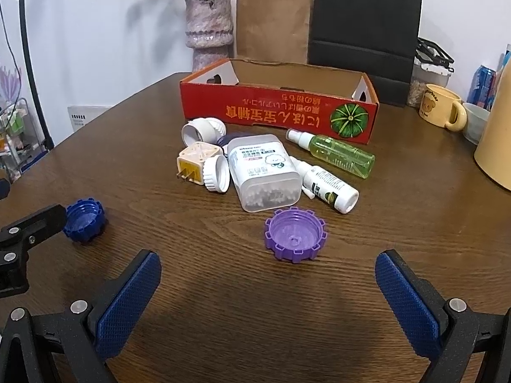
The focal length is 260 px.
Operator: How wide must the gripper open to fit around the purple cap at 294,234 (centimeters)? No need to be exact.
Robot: 5 cm
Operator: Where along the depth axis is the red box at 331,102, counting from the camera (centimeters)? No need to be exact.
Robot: 36 cm
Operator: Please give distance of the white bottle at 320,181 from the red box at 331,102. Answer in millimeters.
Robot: 153 mm
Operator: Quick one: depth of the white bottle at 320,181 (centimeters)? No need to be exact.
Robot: 27 cm
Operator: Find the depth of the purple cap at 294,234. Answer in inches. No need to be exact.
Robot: 9 in
